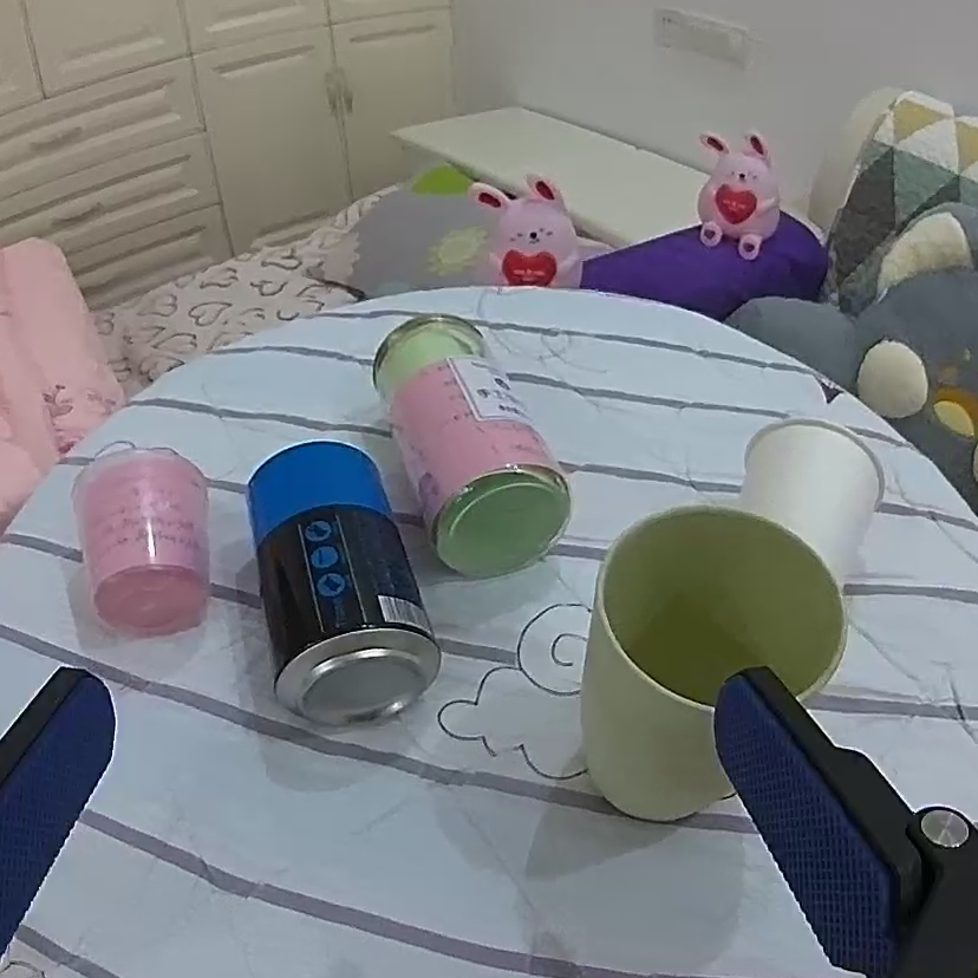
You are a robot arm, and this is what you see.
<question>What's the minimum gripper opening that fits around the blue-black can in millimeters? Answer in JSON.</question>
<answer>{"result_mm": 62}</answer>
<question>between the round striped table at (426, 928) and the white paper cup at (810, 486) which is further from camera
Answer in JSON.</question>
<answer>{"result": "white paper cup"}</answer>
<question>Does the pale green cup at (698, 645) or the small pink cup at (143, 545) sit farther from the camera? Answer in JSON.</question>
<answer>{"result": "small pink cup"}</answer>
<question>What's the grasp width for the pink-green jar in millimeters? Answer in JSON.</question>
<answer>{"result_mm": 61}</answer>
